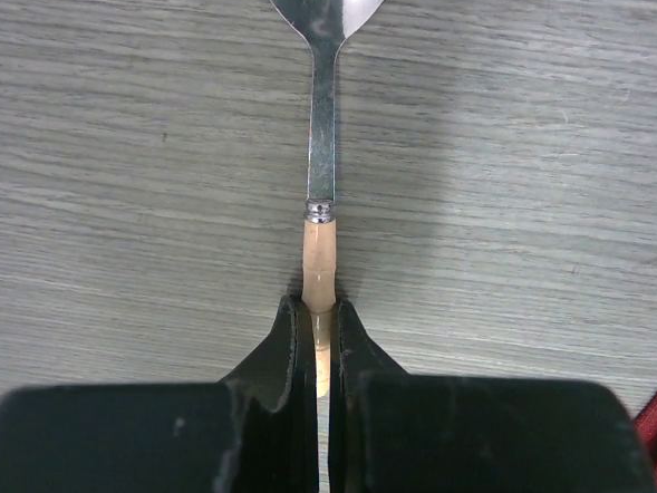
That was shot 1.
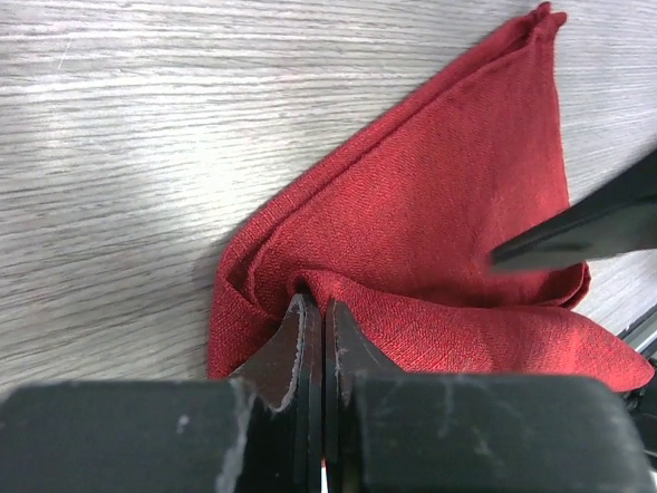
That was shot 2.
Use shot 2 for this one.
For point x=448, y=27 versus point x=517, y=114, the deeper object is point x=517, y=114.
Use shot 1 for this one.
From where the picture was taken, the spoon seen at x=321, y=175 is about 12 centimeters away.
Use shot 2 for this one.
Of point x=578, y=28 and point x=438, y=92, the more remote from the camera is point x=578, y=28.
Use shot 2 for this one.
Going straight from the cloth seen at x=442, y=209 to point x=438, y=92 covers 5 centimeters.
